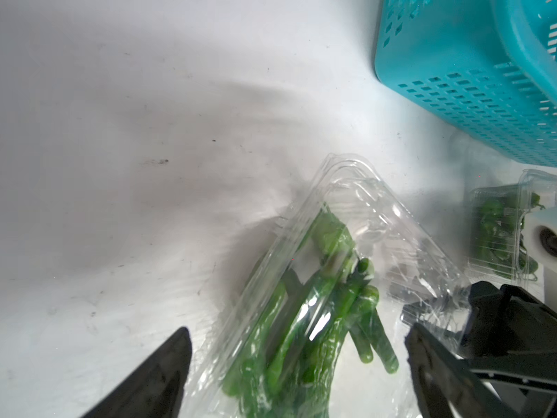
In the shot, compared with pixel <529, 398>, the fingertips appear higher.
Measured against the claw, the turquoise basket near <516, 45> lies right.
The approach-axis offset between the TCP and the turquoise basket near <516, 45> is 2 inches.
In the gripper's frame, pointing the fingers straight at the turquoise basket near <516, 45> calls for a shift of 4 inches right and 4 inches up.
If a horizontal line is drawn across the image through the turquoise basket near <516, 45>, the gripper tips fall below it.
